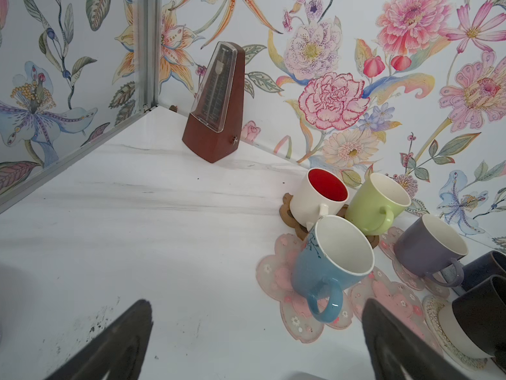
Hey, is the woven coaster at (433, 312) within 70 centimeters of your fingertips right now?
yep

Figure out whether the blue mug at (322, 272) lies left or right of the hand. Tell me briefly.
The blue mug at (322, 272)? right.

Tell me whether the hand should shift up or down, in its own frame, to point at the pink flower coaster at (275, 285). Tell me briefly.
It's down.

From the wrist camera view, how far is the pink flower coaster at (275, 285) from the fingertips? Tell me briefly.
Approximately 24.2 centimeters.

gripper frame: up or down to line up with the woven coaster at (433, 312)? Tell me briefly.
It's down.

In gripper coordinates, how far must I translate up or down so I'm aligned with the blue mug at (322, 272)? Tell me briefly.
Move the gripper 11.1 centimeters down.

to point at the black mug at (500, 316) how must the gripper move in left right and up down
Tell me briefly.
Roughly 33.7 centimeters to the right and 19.3 centimeters down.

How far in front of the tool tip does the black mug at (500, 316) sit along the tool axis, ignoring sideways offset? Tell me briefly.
I'd say 12.9 centimeters.

